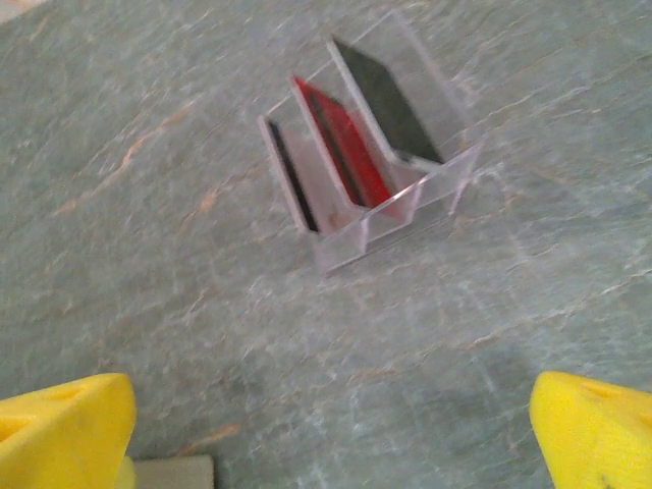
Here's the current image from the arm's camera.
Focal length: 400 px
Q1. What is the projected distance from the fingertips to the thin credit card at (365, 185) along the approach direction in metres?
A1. 0.146

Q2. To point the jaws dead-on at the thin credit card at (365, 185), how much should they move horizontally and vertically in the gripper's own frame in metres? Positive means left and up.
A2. [-0.019, 0.003]

